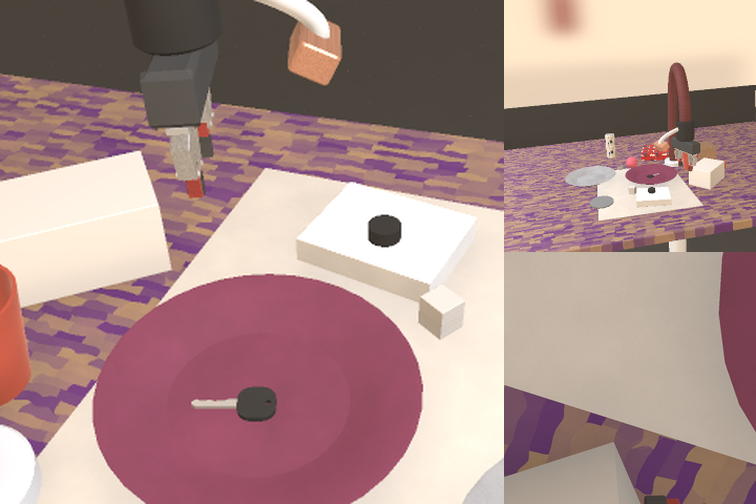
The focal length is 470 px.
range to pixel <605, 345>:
0.196 m
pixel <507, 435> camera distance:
0.214 m
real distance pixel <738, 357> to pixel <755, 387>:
0.016 m
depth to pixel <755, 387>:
0.187 m
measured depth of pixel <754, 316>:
0.176 m
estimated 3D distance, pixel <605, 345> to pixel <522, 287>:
0.041 m
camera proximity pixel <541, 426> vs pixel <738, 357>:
Pixel <738, 357>
